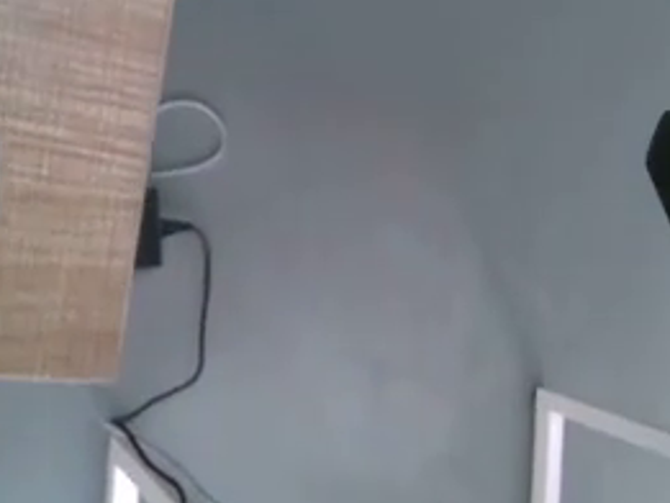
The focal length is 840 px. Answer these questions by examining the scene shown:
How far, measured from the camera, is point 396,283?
49.07 inches

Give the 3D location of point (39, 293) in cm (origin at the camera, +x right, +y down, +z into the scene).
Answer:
(-9.1, 1.3, 25.5)

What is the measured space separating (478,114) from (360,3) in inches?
10.43

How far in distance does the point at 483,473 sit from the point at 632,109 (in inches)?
26.30

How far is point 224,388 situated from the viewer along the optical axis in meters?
1.11

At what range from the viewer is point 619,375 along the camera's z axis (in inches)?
60.17

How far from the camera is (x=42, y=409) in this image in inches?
37.81

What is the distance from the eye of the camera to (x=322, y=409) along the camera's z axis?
1.19 m

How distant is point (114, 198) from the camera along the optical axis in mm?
264

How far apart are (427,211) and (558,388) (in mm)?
405

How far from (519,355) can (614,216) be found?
0.30m

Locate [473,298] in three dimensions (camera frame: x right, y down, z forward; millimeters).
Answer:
(209, 70, 1329)

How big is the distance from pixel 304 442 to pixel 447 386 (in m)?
0.26

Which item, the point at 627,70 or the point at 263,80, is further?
the point at 627,70

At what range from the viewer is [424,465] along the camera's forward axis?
4.271 feet

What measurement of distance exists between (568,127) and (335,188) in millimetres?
463

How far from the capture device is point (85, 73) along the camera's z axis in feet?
0.83

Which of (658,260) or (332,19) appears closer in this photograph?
(332,19)

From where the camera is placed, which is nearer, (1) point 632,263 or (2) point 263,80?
(2) point 263,80

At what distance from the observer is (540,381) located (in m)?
1.42

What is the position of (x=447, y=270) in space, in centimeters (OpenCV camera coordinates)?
(16.7, 2.7, 129.8)
